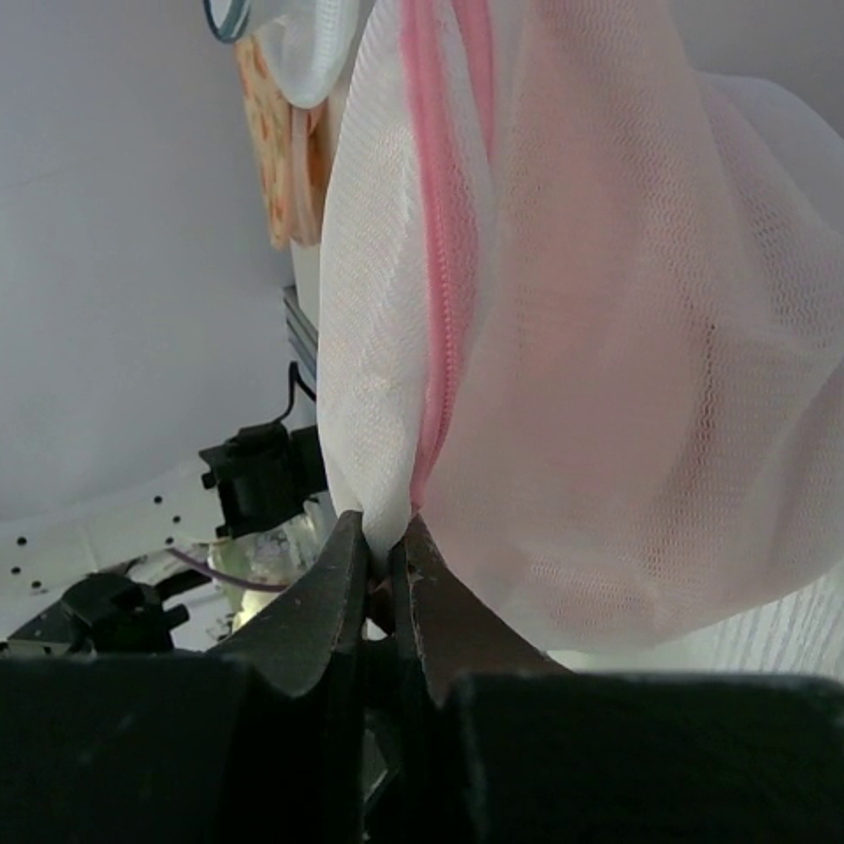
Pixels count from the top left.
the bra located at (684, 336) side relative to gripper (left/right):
right
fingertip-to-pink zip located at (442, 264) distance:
6cm
